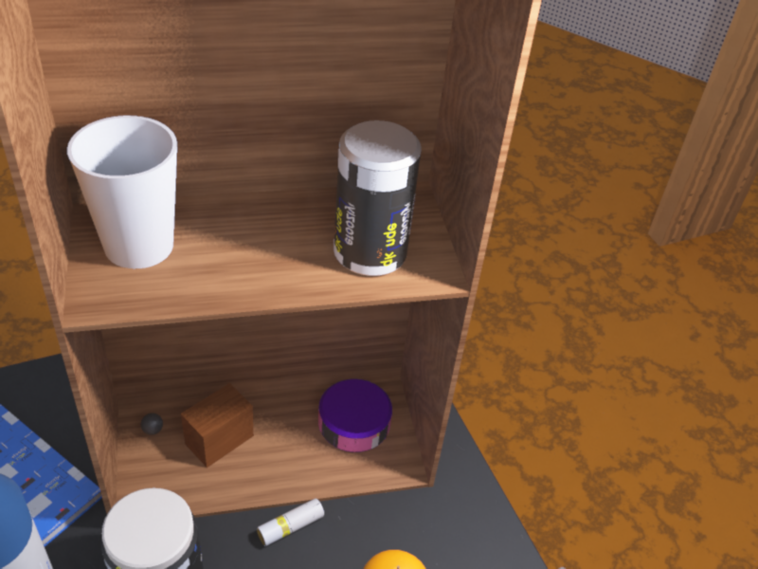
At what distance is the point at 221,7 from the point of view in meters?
0.683

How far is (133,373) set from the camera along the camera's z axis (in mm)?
969

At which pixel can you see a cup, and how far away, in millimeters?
(128, 200), 671 millimeters

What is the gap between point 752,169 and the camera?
7.567 feet

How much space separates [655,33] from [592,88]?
34.4cm

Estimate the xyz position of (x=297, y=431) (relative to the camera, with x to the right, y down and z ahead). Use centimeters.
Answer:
(-9.5, 17.1, 99.8)

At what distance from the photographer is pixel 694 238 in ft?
7.972

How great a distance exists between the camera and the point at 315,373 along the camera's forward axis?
1032mm

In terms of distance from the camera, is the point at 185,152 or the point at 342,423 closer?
the point at 185,152

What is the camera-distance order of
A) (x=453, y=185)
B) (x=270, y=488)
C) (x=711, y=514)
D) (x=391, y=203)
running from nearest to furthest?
(x=391, y=203) → (x=453, y=185) → (x=270, y=488) → (x=711, y=514)

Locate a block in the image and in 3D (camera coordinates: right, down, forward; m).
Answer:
(218, 425), at (-0.173, 0.152, 0.926)

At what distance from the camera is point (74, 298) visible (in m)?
0.706

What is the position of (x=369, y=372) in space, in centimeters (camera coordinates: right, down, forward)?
(-1.2, 10.7, 105.0)

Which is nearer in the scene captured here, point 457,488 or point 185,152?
point 185,152

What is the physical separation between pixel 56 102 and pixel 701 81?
2.797 meters

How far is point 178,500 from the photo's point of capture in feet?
2.679

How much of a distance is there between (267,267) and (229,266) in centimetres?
3.3

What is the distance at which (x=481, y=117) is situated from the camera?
0.677 metres

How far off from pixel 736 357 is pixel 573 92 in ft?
3.913
